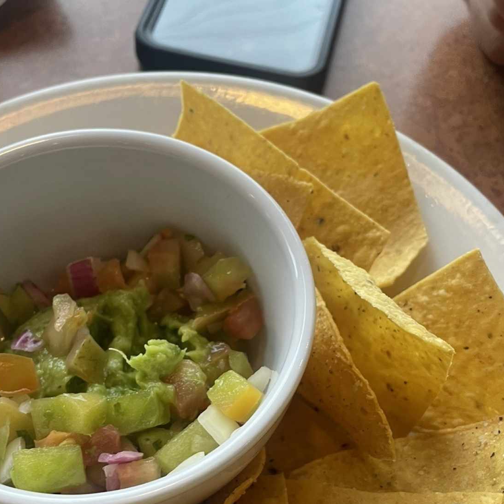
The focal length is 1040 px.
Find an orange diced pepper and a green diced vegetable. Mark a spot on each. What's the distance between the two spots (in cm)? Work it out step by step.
Orange diced pepper: pixel (14, 375), depth ≈ 25.9 cm
Green diced vegetable: pixel (69, 413), depth ≈ 24.8 cm
Gap in the image plane ≈ 1.8 cm
Depth gap = 25.9 − 24.8 = 1.1 cm
Distance = √(gap in the image plane² + depth gap²) = √(1.8² + 1.1²) = 2.1 cm
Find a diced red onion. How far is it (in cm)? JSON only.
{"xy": [119, 457], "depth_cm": 24.6}
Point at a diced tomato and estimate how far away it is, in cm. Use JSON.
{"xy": [189, 389], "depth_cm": 25.7}
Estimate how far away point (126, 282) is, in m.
0.29
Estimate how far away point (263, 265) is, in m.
0.27
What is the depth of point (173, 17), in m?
0.40
